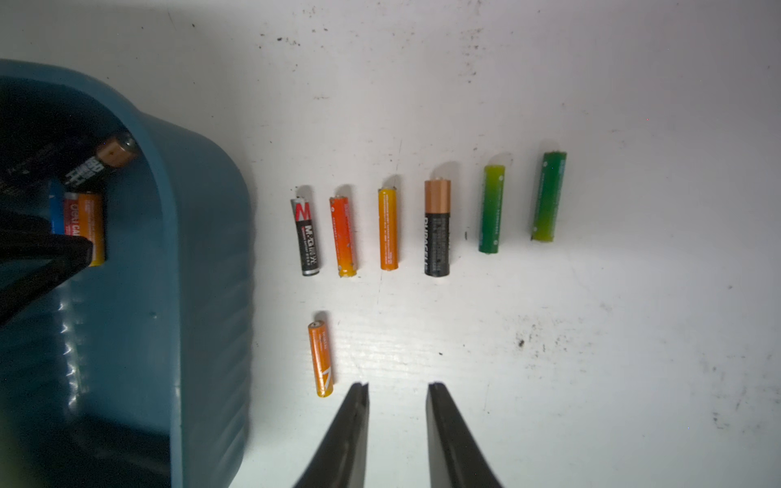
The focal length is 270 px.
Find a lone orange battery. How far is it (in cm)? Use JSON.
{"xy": [320, 359], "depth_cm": 16.5}
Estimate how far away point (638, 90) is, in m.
0.134
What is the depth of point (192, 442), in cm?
11.9
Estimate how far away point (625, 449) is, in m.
0.162
